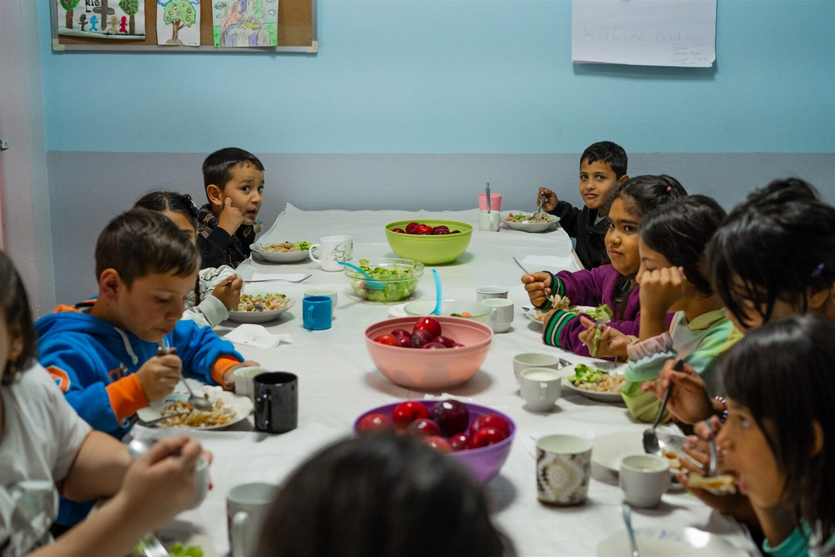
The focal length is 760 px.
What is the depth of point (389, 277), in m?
2.428
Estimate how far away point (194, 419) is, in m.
1.496
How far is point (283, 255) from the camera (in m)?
2.965
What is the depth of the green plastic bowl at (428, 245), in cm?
288.5
